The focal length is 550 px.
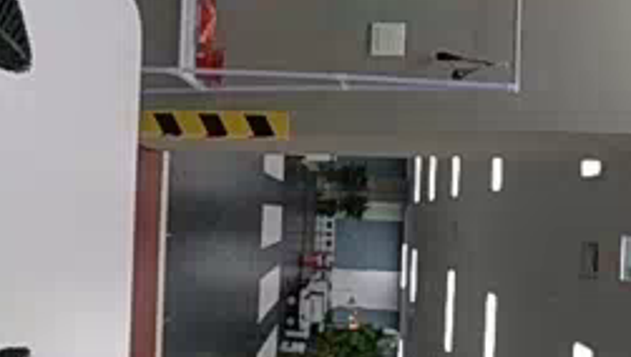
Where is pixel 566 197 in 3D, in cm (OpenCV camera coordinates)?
(195.6, 15.7, 455.1)

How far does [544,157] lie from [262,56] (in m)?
1.49

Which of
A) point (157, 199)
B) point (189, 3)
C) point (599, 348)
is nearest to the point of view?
point (189, 3)

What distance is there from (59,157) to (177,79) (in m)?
1.82

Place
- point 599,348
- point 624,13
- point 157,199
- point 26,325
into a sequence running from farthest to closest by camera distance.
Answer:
1. point 599,348
2. point 157,199
3. point 624,13
4. point 26,325

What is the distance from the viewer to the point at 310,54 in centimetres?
218.0

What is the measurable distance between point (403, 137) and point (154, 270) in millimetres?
1582

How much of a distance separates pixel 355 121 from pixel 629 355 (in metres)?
2.50

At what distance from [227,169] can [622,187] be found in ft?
9.60

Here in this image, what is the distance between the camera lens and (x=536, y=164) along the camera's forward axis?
532.1 cm

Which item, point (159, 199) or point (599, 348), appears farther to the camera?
point (599, 348)

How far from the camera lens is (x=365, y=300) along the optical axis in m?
10.61

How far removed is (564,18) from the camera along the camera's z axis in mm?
2131

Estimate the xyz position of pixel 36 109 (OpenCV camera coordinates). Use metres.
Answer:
(-0.214, -0.054, 0.396)

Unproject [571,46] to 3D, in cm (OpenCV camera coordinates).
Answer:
(91.5, -47.4, 211.9)

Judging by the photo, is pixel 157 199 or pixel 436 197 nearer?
pixel 157 199

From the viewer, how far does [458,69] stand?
2.12 meters

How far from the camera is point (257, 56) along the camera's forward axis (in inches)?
86.30

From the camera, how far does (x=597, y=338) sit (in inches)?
152.32

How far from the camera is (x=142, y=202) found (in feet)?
8.94

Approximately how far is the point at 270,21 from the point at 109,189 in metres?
1.79

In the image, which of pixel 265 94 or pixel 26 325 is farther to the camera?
pixel 265 94

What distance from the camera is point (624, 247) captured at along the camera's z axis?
3.00m
